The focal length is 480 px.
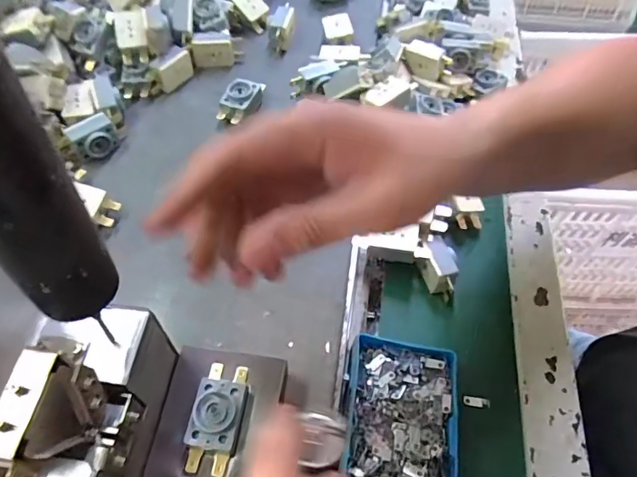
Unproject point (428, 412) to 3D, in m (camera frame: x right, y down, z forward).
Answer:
(0.071, 0.113, 0.308)

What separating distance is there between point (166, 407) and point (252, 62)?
35.2 cm

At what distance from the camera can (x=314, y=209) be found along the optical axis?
0.192 metres

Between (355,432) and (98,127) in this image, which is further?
(98,127)

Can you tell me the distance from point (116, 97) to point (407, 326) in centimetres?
32.1

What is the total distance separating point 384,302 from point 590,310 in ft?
2.190

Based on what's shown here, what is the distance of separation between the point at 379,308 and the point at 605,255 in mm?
542

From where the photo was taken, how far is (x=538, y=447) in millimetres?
316

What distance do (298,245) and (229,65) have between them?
1.148 ft

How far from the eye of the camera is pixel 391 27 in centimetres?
50.3

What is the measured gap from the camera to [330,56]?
46.3 cm

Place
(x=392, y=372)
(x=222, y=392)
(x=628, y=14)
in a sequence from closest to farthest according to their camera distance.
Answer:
1. (x=222, y=392)
2. (x=392, y=372)
3. (x=628, y=14)

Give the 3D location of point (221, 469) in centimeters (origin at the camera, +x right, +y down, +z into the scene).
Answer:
(-5.2, 12.5, 25.1)

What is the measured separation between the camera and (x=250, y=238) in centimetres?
18.9

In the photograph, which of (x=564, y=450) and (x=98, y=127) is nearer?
(x=564, y=450)

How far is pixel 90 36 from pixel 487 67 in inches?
15.60

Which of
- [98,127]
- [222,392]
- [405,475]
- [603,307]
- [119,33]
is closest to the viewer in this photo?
[222,392]

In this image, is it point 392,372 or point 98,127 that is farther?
point 98,127

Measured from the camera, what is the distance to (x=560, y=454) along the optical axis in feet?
1.030

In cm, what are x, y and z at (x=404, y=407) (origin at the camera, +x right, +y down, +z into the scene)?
(5.6, 11.0, 31.0)

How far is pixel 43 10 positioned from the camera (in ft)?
1.405

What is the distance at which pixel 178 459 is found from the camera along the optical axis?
0.831 ft

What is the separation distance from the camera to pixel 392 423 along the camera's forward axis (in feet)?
1.012
